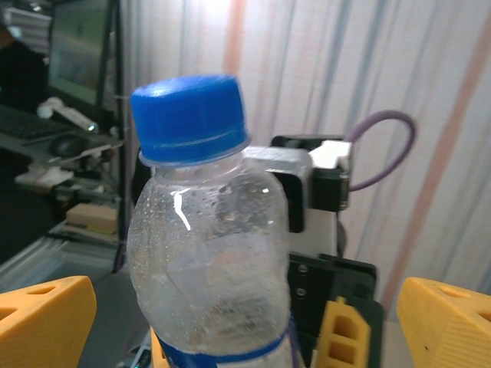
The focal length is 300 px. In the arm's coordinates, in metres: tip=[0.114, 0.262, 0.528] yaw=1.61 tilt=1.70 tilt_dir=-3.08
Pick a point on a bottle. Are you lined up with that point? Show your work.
Bottle: pixel (209, 233)
Where the gripper would land if lowered vertically: (245, 291)
Gap right in the image ≈ -0.013 m
Gap up in the image ≈ -0.008 m, ignoring height (the point only appears above the landing spot because of the viewpoint)
Image right, in the arm's axes = (cos(yaw), sin(yaw)) = (cos(1.61), sin(1.61)) = (-0.039, 0.999)
Image up, in the arm's axes = (-sin(yaw), cos(yaw)) = (-0.999, -0.039)
Move = gap right × image right + gap up × image up = -0.013 × (-0.039, 0.999) + (-0.008) × (-0.999, -0.039) = (0.008, -0.013) m
Target = tip + move = (0.114, 0.262) + (0.008, -0.013) = (0.122, 0.249) m
Length of the move = √(0.008² + (-0.013)²) = 0.015 m
Lined up (within 0.02 m)? 0.015 < 0.02, so yes
